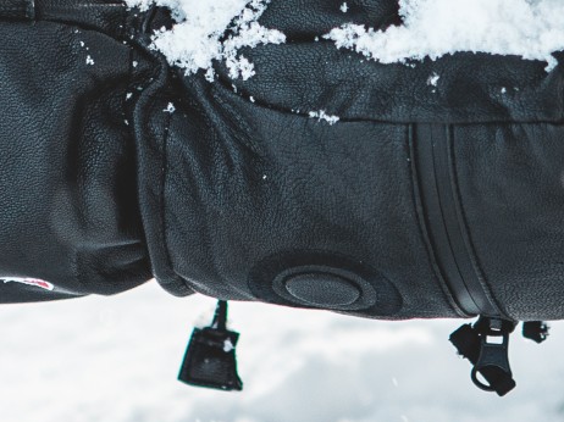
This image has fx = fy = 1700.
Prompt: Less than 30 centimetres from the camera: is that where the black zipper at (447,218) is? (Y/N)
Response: N

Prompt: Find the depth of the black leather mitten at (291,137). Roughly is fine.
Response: 47 centimetres

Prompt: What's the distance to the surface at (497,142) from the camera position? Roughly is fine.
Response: 45 centimetres

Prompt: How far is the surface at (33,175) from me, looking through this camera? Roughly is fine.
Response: 49 centimetres

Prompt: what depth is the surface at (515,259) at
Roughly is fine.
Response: 46 centimetres

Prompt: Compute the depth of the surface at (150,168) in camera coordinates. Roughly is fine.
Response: 49 centimetres

